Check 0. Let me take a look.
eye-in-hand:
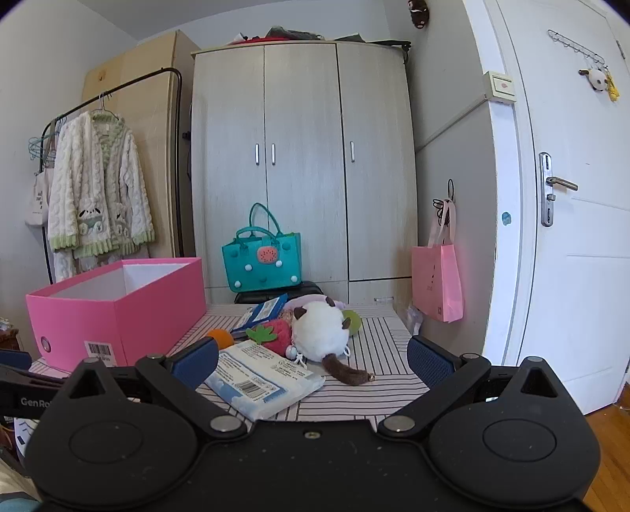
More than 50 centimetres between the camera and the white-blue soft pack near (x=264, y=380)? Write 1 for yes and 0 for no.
0
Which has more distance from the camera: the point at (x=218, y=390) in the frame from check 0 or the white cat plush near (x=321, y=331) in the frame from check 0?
The white cat plush near (x=321, y=331) in the frame from check 0.
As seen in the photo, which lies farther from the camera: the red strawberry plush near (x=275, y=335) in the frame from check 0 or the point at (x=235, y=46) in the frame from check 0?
The point at (x=235, y=46) in the frame from check 0.
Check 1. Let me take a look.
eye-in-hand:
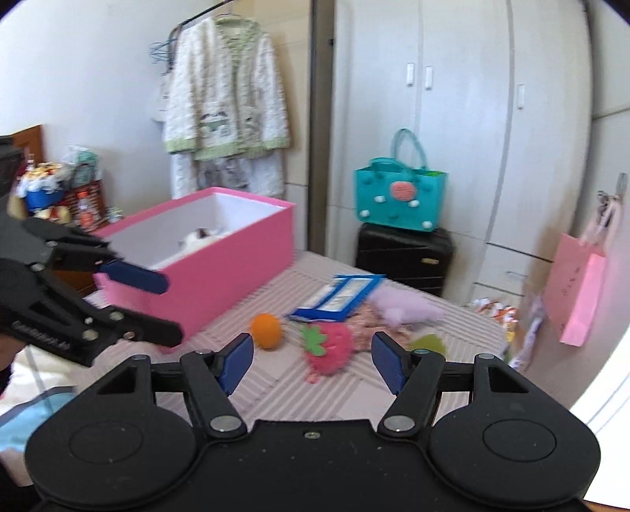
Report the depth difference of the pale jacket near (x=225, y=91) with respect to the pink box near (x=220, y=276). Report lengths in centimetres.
60.7 centimetres.
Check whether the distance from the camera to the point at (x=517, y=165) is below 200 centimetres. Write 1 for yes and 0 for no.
1
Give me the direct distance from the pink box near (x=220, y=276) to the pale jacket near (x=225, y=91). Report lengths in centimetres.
97.9 centimetres.
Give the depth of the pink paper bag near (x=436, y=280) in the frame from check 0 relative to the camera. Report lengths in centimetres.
98.0 centimetres.
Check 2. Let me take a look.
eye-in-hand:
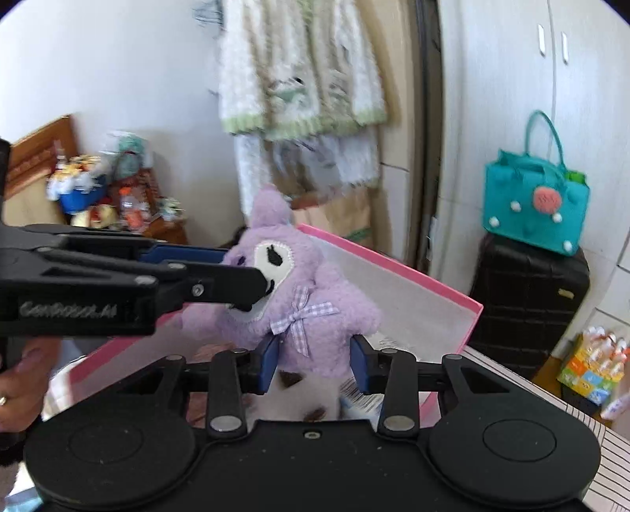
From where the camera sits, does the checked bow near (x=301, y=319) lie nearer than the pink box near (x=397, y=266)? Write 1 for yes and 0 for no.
1
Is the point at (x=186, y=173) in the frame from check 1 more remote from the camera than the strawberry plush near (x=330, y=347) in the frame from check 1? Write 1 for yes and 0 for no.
1
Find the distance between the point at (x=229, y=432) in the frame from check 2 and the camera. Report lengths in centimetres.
5.3 centimetres.
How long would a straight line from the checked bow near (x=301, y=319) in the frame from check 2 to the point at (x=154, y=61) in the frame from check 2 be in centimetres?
140.5 centimetres.
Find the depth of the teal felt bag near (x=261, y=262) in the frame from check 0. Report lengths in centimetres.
113.1 centimetres.
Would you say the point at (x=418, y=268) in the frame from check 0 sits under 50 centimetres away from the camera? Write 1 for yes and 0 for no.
0
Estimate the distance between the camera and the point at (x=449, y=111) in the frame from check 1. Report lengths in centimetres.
87.2 centimetres.
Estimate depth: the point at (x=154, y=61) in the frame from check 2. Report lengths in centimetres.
90.6 centimetres.
